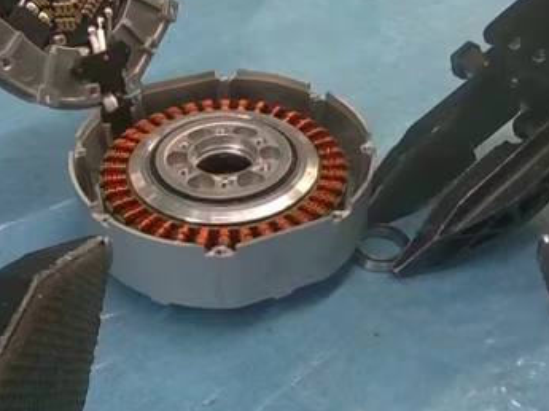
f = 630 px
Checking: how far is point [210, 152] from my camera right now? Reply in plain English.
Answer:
The range from the camera to point [210, 152] is 20.7 cm.
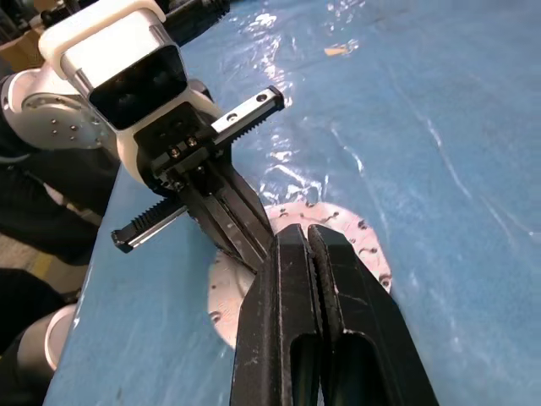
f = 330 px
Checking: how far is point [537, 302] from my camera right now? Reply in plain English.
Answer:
The range from the camera to point [537, 302] is 16.1 cm.
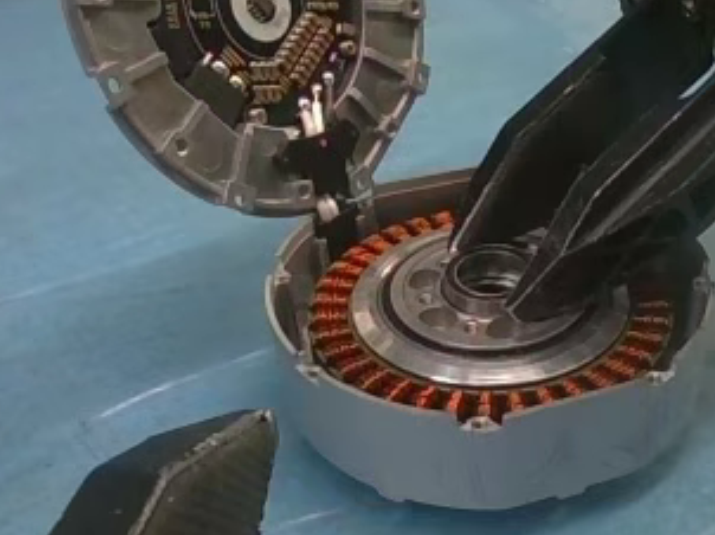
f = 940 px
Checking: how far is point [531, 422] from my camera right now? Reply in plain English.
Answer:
The range from the camera to point [531, 422] is 16.3 cm.
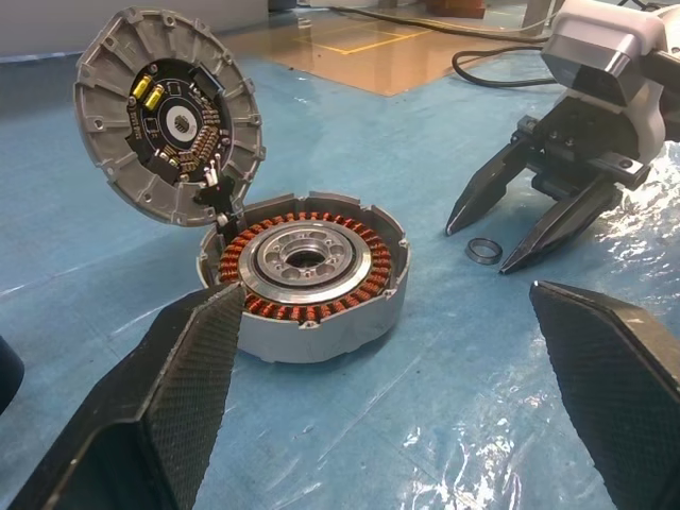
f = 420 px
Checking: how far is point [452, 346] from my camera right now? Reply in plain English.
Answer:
The range from the camera to point [452, 346] is 18.9 cm.
